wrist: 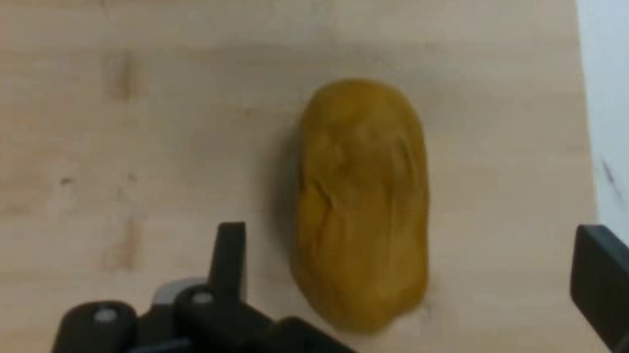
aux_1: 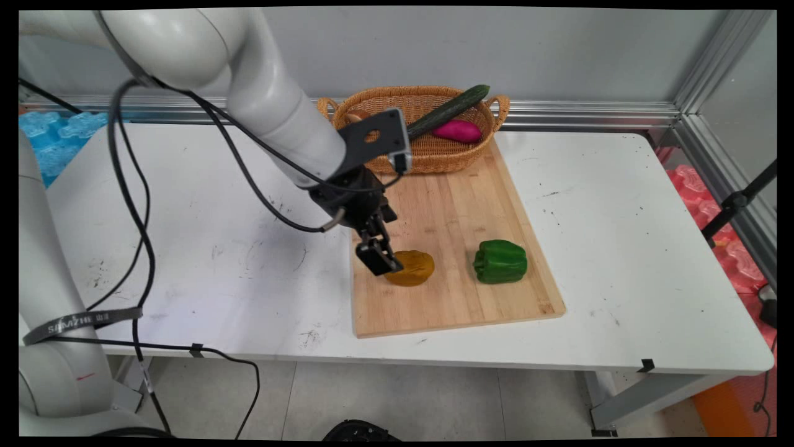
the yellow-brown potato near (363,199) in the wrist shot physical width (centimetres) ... 4.6
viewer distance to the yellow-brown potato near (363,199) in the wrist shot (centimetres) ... 25.4
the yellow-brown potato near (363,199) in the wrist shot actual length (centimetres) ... 9.2
